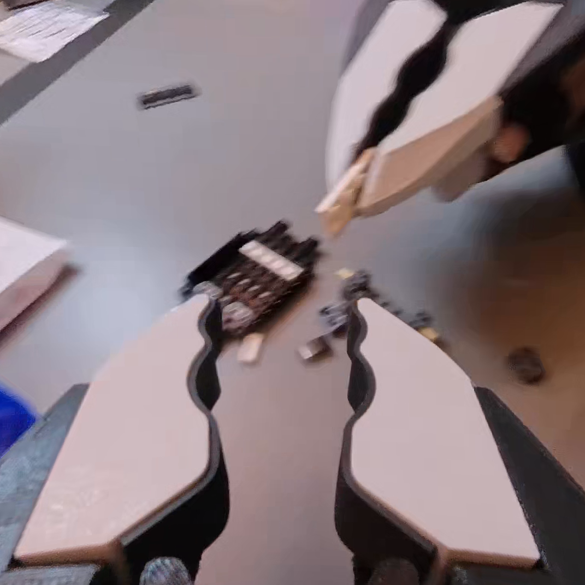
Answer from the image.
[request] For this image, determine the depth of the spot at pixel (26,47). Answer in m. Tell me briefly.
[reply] The spot at pixel (26,47) has a depth from the camera of 0.462 meters.
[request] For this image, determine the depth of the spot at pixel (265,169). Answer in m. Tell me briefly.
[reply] The estimated depth of the spot at pixel (265,169) from the camera is 0.328 meters.
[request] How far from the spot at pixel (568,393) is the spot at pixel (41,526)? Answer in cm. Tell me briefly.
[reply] Straight-line distance, the spot at pixel (41,526) to the spot at pixel (568,393): 22.3 centimeters.
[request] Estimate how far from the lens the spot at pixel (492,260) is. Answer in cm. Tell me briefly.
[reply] Along the camera's viewing axis, the spot at pixel (492,260) is 26.2 centimeters out.
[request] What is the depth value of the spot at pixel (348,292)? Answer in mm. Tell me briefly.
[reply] In this image, the depth of the spot at pixel (348,292) is roughly 238 millimeters.
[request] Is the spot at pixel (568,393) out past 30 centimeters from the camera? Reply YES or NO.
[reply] NO.
